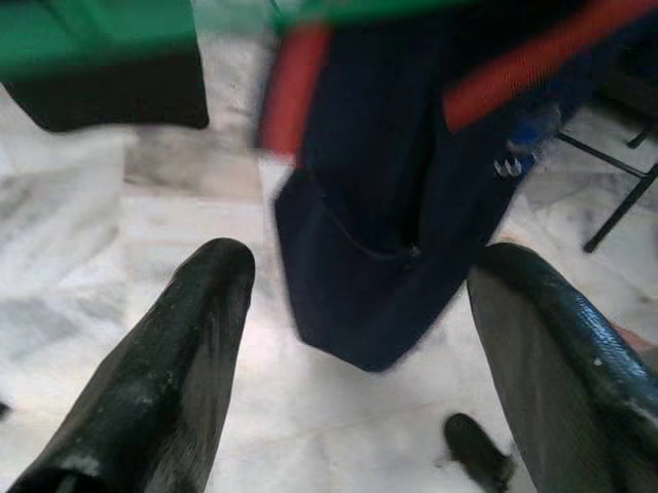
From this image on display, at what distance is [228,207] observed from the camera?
2.894 ft

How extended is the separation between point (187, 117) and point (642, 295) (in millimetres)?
1119

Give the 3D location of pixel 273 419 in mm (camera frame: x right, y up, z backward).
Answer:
(-93, -287, -696)

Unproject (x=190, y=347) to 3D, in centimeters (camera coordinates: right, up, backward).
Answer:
(-2.0, -1.4, -6.1)

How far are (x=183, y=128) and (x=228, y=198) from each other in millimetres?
234

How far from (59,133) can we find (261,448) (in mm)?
806

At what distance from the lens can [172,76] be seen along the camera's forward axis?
2.658 ft

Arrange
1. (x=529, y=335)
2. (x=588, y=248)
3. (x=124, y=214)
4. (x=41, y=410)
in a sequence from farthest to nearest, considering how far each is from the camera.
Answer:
(x=588, y=248), (x=124, y=214), (x=41, y=410), (x=529, y=335)

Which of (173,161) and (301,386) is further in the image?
(173,161)

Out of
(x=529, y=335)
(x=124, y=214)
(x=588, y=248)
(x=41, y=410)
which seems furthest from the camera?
(x=588, y=248)

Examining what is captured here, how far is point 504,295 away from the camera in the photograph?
0.270 ft

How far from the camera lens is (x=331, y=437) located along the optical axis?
0.69 m

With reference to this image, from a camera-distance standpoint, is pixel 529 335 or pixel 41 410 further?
pixel 41 410

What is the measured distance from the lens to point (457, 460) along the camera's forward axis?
688 mm

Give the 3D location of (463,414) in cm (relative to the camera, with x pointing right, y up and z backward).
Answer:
(23.5, -28.8, -71.9)

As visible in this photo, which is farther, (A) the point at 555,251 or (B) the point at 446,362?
(A) the point at 555,251

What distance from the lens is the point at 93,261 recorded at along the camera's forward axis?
2.608ft

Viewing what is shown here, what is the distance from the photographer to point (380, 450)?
0.69 metres

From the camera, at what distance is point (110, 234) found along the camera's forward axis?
2.710ft

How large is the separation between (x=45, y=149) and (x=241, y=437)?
764mm

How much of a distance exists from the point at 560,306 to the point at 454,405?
2.423 ft

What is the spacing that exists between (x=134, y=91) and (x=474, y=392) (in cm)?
89.4

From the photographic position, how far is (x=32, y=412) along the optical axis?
2.161 ft
